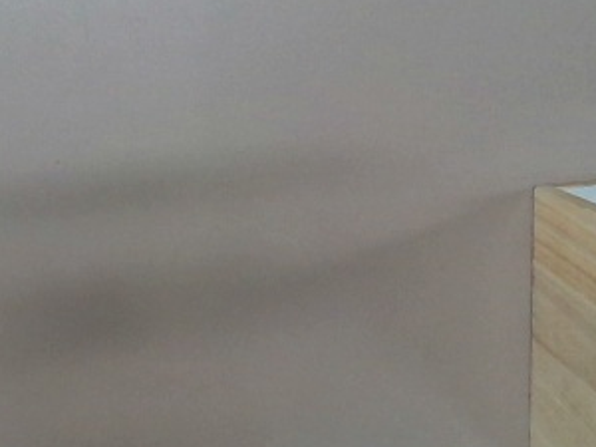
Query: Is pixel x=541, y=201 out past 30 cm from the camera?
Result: Yep
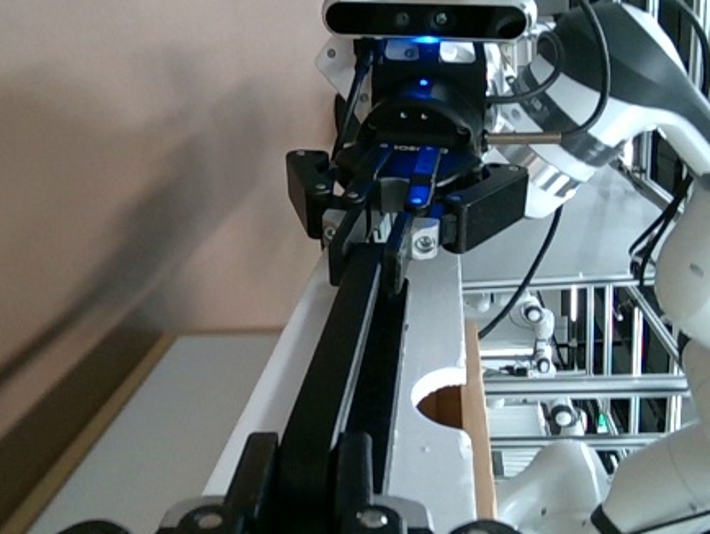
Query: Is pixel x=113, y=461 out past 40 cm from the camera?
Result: Nope
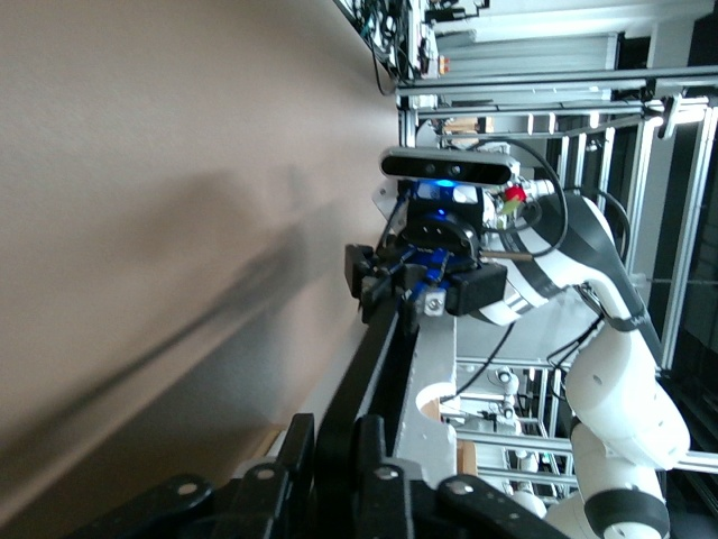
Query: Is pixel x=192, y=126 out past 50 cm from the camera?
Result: Nope
